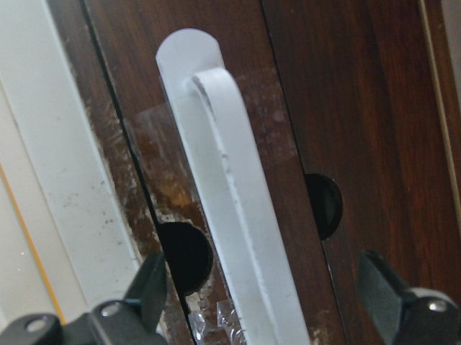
Q1. Operator question: is the long white handle located at (207, 104) on the right of the gripper?
A1. no

Q2. on the wrist cam picture how far up or down is the long white handle located at (207, 104) from where the fingers aim
(in metres)
A2. 0.069 meters up

